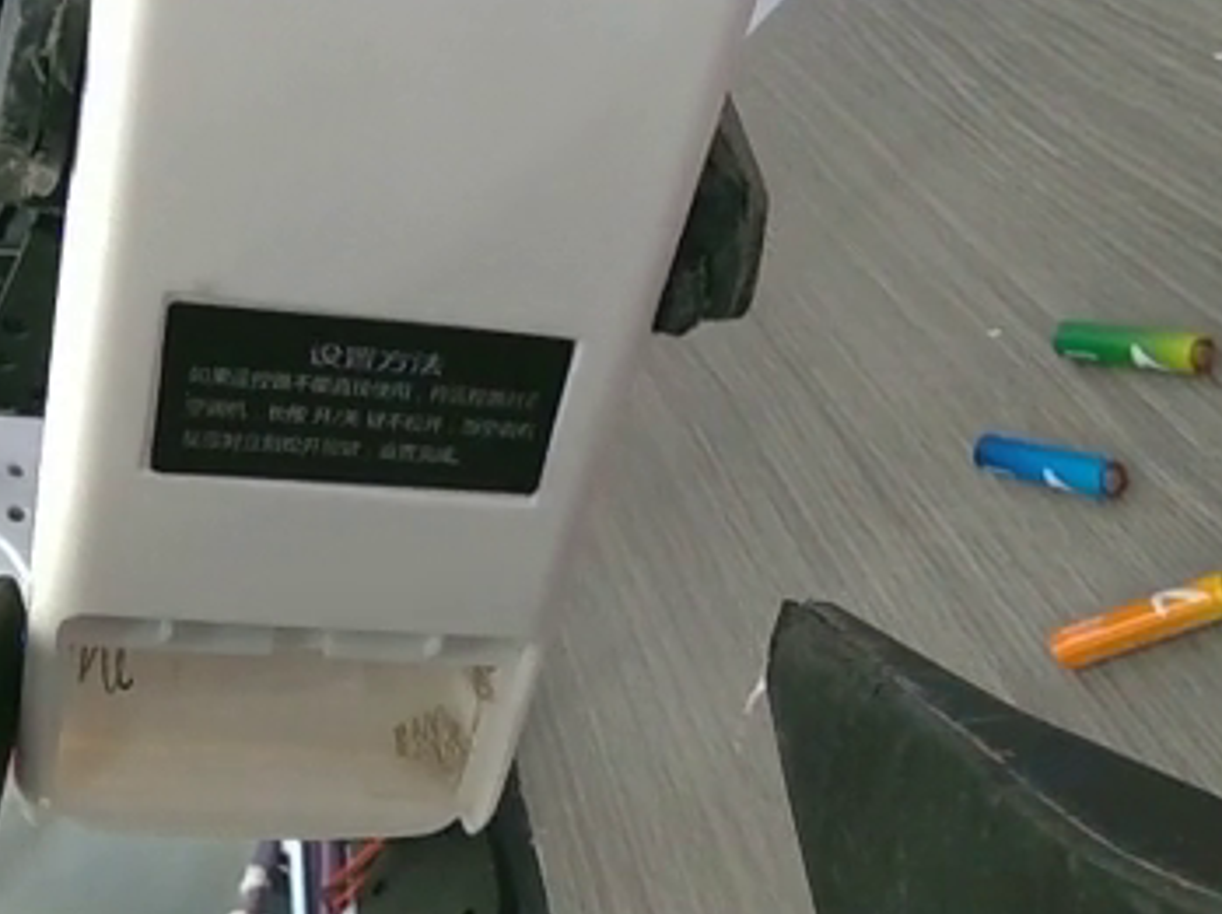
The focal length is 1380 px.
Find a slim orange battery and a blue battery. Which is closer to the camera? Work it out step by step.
Slim orange battery: at (1209, 600), depth ≈ 30.7 cm
Blue battery: at (1048, 467), depth ≈ 36.0 cm
Depths: 30.7 < 36.0
Closer: slim orange battery
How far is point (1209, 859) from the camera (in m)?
0.08
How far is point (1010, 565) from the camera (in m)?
0.36
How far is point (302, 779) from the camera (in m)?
0.15
